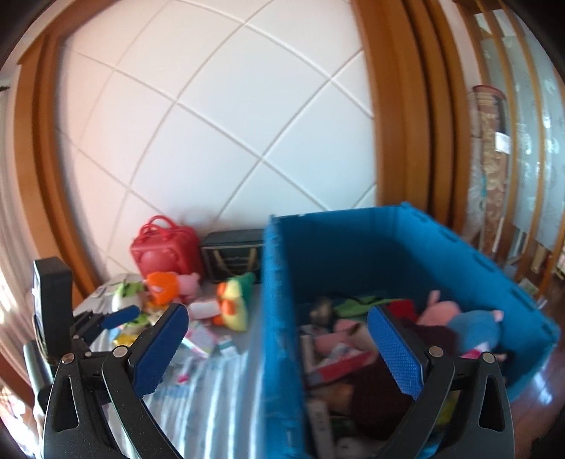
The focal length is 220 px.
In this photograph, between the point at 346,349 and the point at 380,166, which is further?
the point at 380,166

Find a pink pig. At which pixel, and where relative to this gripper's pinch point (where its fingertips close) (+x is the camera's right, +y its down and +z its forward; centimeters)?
(441,310), offset (30.1, 9.3, 17.6)

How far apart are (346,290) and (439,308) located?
1.184ft

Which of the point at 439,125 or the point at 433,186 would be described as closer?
the point at 439,125

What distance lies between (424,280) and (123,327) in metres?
0.90

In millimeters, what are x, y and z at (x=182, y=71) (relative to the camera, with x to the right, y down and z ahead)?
(-368, -655, 588)

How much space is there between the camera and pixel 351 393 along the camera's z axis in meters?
0.24

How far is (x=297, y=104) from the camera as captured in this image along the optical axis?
68.8 cm

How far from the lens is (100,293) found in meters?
0.79

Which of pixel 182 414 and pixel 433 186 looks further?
pixel 433 186

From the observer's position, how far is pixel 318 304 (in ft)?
1.90

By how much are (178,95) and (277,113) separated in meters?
0.40

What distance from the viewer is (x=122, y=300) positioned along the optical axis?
0.51 m

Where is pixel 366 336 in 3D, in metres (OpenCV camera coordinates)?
(0.176, 0.191, 0.379)

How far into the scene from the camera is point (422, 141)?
612 mm

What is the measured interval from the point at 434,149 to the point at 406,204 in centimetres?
36.9

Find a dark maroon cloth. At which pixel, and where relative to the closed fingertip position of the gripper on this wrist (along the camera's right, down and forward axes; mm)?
[381,391], offset (141, 171, 92)

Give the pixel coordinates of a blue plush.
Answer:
(476,327)

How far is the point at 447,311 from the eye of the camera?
11.64 inches

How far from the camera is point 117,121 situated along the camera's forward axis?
0.64m
